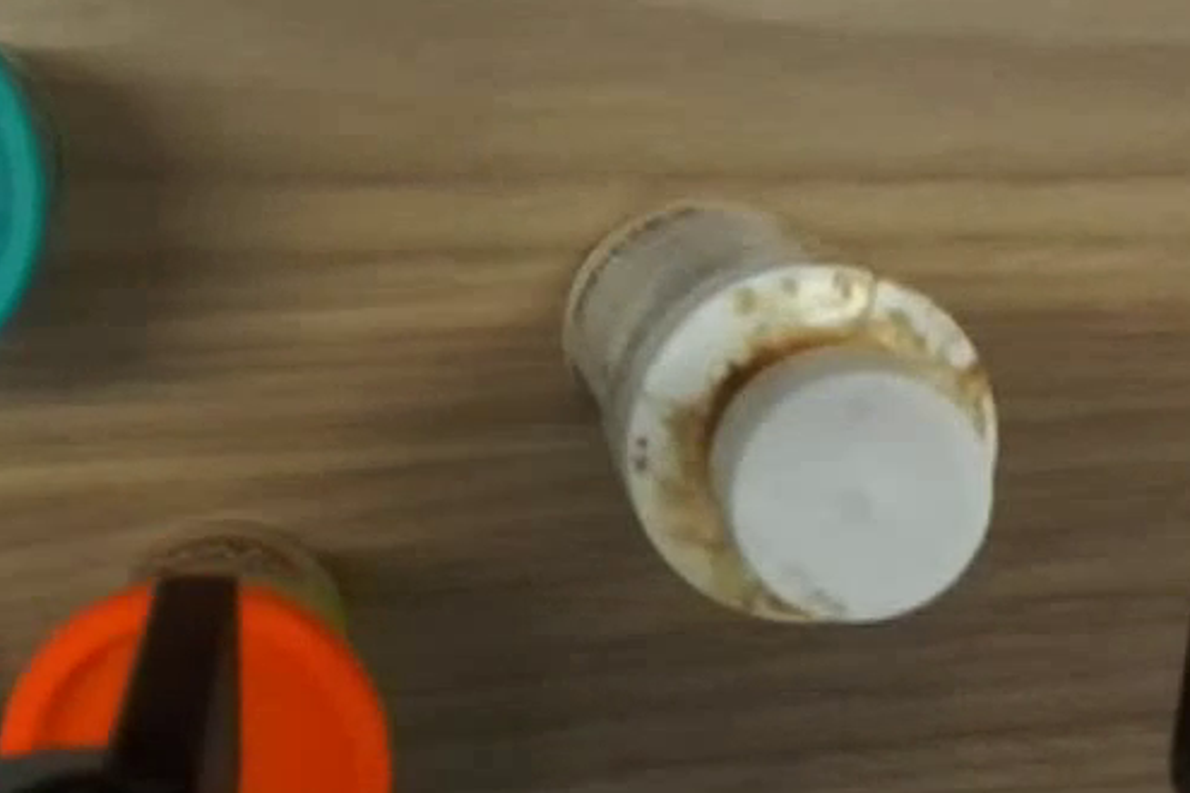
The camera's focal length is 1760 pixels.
With the least rotation, the arm should get the bottle cap @ 852,464 off the edge of the image. Should the camera yaw right or left?
left
If you had to point to where the white bottle @ 789,380 is, would you point right or left of centre?
right
If the camera rolled a half turn around its lens axis, which side of the image would the bottle cap @ 852,464 be on, left or right?
left
